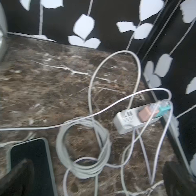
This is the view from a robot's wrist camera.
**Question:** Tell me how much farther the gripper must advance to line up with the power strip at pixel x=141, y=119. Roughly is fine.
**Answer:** ~24 cm

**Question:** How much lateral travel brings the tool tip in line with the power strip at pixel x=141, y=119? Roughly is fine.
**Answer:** right by 12 cm

